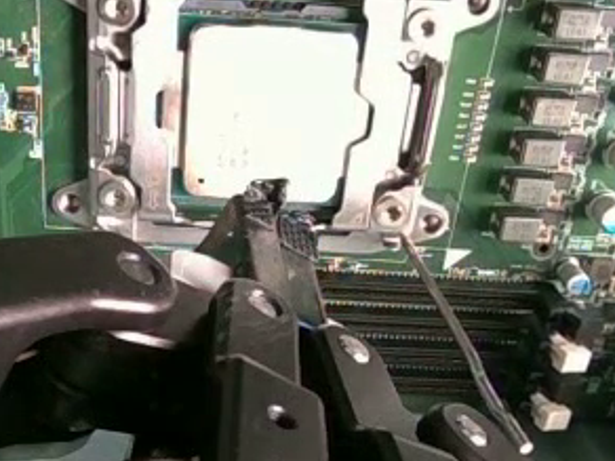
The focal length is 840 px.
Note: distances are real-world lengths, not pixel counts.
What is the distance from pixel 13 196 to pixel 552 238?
142 millimetres

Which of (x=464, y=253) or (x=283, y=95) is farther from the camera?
(x=464, y=253)

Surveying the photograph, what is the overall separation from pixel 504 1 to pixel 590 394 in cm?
12.2

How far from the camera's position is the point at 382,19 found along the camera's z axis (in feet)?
0.640

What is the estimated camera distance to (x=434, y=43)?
201mm

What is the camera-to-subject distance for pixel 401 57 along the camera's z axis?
7.89 inches

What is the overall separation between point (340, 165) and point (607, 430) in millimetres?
125

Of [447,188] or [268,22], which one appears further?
[447,188]

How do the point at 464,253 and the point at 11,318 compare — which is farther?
the point at 464,253

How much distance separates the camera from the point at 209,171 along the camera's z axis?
0.203 metres

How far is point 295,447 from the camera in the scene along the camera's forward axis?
0.090 metres

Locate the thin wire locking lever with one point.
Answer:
(472, 358)

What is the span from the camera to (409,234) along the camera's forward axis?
0.222 meters

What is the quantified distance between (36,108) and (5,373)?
11.9 cm

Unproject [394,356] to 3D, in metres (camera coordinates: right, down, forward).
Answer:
(0.025, 0.036, 0.242)

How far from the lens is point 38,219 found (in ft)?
0.696

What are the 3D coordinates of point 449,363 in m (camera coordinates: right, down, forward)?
(0.040, 0.039, 0.246)

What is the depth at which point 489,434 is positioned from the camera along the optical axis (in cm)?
12.0
